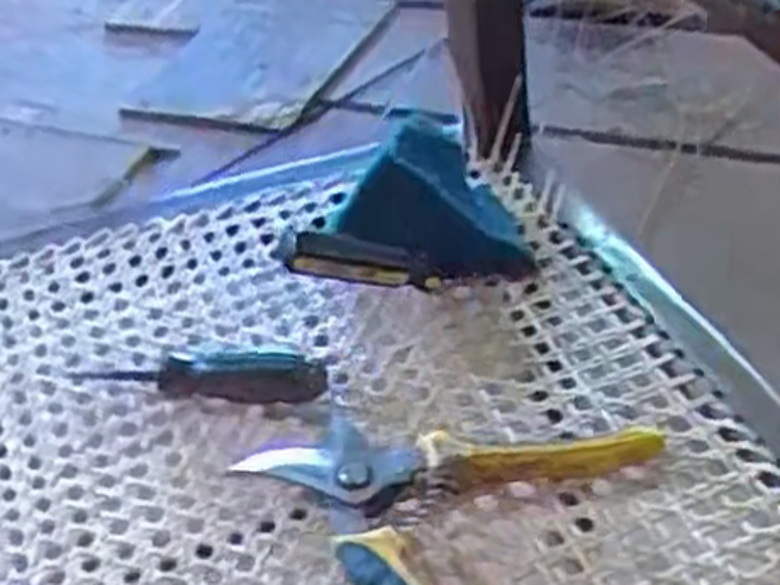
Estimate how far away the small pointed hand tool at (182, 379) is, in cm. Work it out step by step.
Edge pixels: (68, 377), (328, 377)
Physical size across the line of sight ≈ 12.9 cm
Size in the image = 328 - 68 = 260 px
Focal length ≈ 1080 px
Depth = focal length * physical size / size in the image = 1080 * 12.9 / 260 = 53.6 cm
